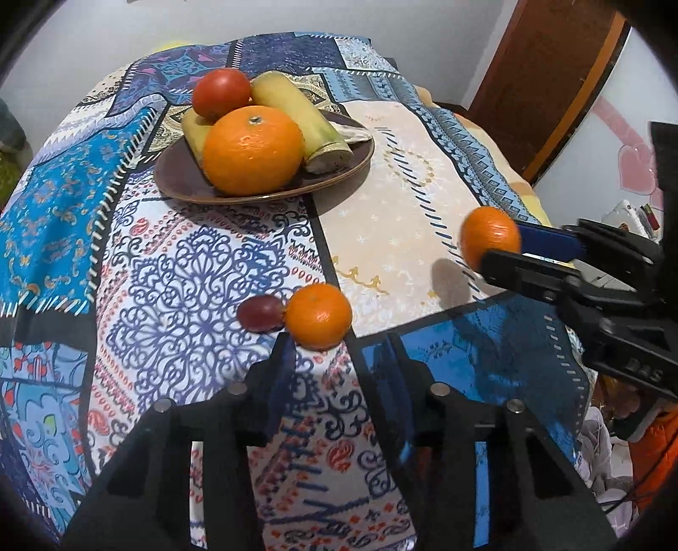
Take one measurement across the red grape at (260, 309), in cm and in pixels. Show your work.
True size ≈ 2.0 cm
Edge pixels: (260, 295), (260, 333)
Apparent size = 333 - 295 = 38 px
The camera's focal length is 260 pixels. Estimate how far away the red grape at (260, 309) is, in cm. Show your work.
Depth = focal length * true size / apparent size = 260 * 2.0 / 38 = 13.7 cm
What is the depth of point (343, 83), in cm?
33.7
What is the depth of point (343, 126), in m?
0.194
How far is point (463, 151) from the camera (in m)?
0.267
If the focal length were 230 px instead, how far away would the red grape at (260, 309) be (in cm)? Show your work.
Depth = focal length * true size / apparent size = 230 * 2.0 / 38 = 12.1 cm
